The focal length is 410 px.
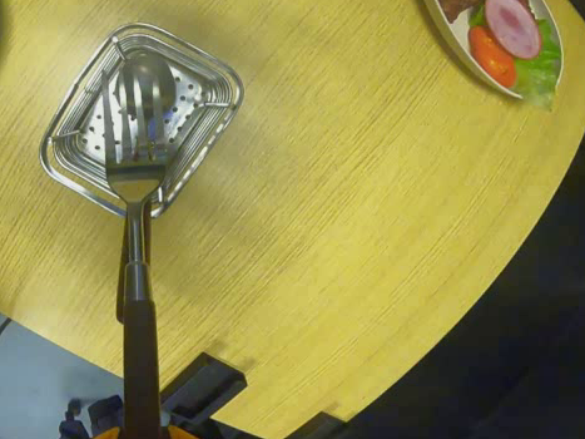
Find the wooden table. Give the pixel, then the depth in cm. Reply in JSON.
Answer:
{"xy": [338, 218], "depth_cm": 33.9}

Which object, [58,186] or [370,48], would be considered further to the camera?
[370,48]

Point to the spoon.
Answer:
[149,82]

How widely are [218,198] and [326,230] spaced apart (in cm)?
9.3

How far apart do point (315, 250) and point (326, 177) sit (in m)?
0.068

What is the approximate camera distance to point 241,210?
31.4 centimetres

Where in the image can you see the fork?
(139, 182)

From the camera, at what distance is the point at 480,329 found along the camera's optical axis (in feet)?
1.494

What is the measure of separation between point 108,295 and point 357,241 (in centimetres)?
21.5

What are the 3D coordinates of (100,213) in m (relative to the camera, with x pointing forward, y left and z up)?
(0.283, 0.142, 0.007)

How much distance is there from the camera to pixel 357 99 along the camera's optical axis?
1.039ft

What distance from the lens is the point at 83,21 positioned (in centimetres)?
24.1

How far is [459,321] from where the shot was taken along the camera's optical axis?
1.434ft

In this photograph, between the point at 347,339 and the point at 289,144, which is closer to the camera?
the point at 289,144

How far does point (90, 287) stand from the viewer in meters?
0.295

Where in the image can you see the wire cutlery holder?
[212, 105]

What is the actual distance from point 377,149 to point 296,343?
0.206 m

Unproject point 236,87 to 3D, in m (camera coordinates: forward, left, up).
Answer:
(0.274, 0.033, 0.106)

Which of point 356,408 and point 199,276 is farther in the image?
point 356,408

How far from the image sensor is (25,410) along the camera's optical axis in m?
0.924

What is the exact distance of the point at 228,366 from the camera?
0.348 metres
